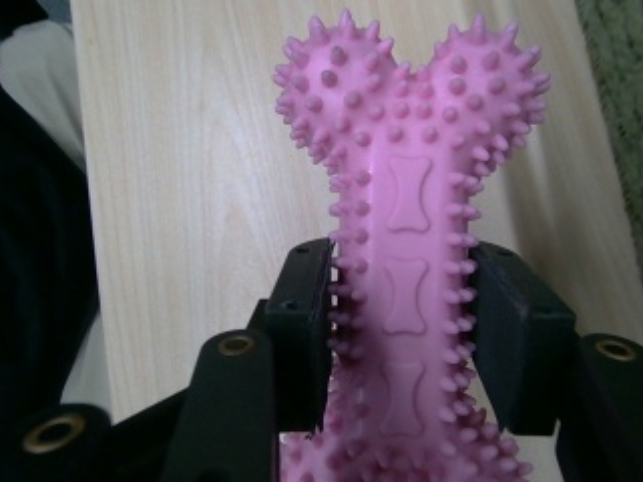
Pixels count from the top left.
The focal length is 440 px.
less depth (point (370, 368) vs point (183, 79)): Point (370, 368)
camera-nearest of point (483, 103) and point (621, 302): Point (483, 103)
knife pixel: Knife not visible
